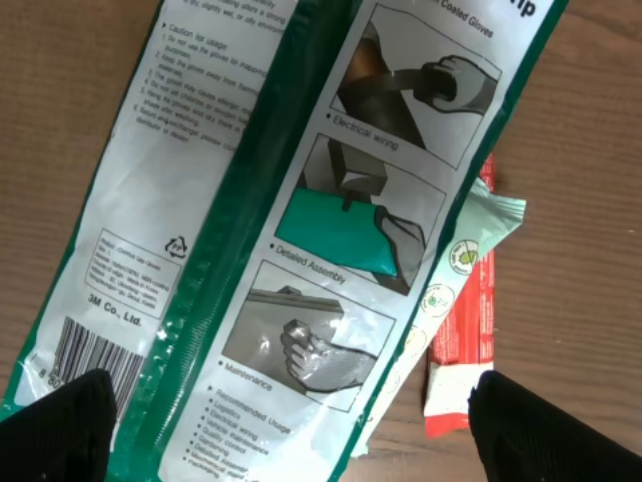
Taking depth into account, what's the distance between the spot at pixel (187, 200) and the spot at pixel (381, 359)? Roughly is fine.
9 centimetres
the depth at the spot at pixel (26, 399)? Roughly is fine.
The camera is 17 centimetres from the spot at pixel (26, 399).
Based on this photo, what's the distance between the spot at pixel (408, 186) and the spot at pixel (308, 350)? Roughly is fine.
Roughly 7 centimetres.
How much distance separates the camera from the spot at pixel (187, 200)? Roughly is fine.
It's about 15 centimetres away.
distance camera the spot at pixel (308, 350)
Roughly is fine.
Depth: 15 centimetres.
